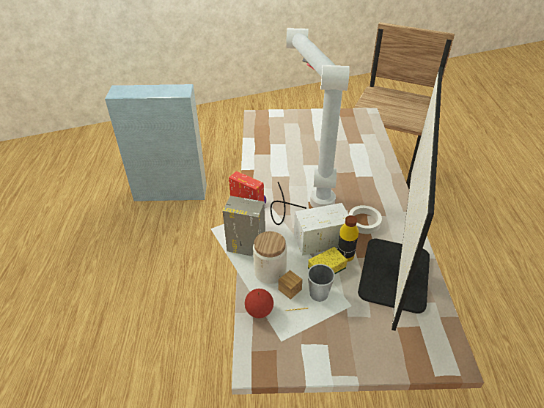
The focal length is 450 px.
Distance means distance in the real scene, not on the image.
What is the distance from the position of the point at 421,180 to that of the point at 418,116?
175.3 cm

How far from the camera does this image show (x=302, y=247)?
121.7 centimetres

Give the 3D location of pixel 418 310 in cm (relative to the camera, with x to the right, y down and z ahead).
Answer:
(35.9, 26.1, 109.4)

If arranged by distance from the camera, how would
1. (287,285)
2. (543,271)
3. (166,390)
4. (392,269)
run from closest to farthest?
(287,285)
(392,269)
(166,390)
(543,271)

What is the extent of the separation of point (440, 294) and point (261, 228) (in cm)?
49.2

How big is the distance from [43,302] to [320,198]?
1.558 meters

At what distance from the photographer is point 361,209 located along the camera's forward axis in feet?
4.430

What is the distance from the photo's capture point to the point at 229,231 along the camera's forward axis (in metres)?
1.192

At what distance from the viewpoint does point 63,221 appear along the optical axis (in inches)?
100.76

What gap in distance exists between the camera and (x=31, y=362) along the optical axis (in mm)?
1923

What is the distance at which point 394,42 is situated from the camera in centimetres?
256.3

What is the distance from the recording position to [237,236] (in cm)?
119.8

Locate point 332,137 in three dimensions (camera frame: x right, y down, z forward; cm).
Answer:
(16.3, -18.0, 119.8)

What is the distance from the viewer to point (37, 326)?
2.053 m

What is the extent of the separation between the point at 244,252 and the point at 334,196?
1.115 ft

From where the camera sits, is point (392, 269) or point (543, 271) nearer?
point (392, 269)

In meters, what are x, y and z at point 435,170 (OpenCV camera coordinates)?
(0.281, -0.058, 0.766)

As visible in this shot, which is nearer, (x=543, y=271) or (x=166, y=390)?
(x=166, y=390)

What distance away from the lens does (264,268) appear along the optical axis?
1.122 meters

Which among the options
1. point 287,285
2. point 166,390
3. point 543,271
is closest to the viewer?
point 287,285

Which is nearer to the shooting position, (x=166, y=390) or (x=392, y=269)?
(x=392, y=269)

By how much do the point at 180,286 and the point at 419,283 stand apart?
1366mm

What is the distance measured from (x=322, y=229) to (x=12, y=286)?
179.2 centimetres
